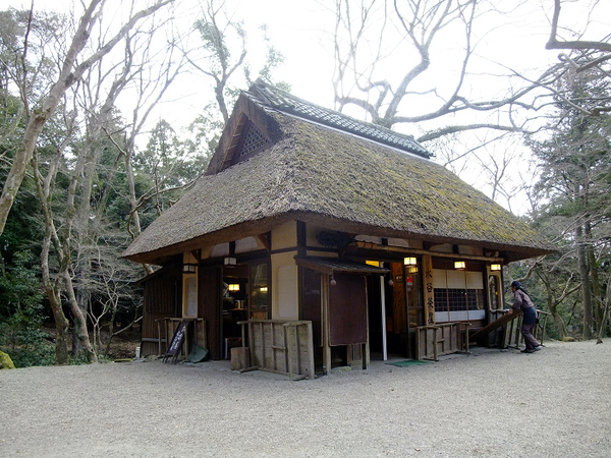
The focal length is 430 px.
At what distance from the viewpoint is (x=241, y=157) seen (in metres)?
9.48

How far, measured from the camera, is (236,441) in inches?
133

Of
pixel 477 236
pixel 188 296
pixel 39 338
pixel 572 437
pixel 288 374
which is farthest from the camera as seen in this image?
pixel 39 338

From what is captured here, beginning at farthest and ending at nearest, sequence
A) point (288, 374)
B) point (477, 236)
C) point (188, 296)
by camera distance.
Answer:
point (188, 296) > point (477, 236) > point (288, 374)

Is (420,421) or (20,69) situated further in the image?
(20,69)

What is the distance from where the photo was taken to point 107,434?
370 cm

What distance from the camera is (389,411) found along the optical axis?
13.7 feet

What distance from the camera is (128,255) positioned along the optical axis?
945cm

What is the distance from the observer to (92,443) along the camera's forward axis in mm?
3436

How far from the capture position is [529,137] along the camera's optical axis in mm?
14945

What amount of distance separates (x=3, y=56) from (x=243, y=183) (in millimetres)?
7832

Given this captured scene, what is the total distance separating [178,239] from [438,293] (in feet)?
17.6

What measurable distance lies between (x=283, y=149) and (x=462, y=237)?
356 cm

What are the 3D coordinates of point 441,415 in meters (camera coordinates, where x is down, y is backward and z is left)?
(1.74, -4.00, -1.27)

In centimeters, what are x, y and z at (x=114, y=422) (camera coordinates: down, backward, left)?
(185, -408, 182)

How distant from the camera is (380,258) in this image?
789 cm

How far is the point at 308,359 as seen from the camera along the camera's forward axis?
6059 mm

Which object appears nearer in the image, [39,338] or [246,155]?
[246,155]

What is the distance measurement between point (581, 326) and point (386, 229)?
16005 millimetres

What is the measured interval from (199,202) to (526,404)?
7014mm

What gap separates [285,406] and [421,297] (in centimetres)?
463

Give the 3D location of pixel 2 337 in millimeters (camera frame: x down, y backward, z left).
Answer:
(3251, -12844, 9082)

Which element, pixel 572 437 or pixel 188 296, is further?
pixel 188 296
